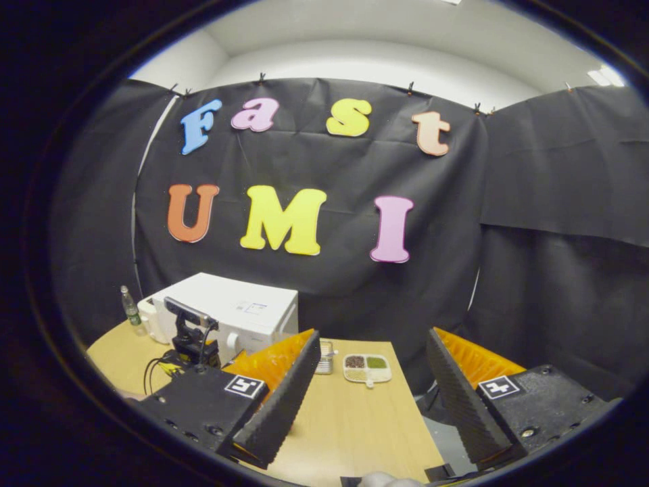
- Tell me the distance between the camera and the spot at (x=445, y=177). Use centimetres. Number only.
= 80.4
- How far would I have to move to get from the spot at (x=289, y=322) to the spot at (x=445, y=177) in a straight line? Use centimetres. Number only.
= 90.1
- Along the viewing direction, how far away is the spot at (x=376, y=303)? Use centimetres. Number only.
= 89.0
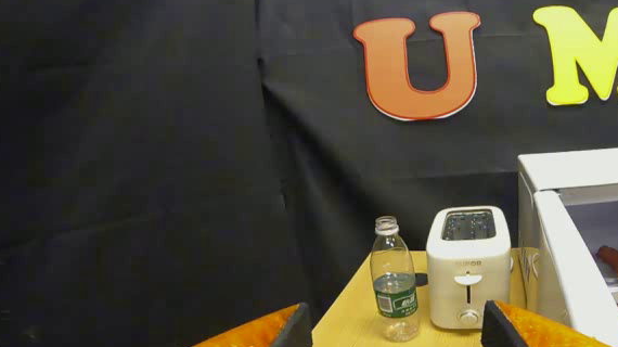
- Tell me the distance between the camera and the spot at (x=217, y=3). Use centimetres. Number only.
= 73.3
- How far would I have to move to get from the spot at (x=501, y=12) to the spot at (x=306, y=90) in a straight line? Use centimetres. Number only.
= 52.9
- Along the viewing direction, how far away is the spot at (x=269, y=277)? Use centimetres. Number only.
= 86.3
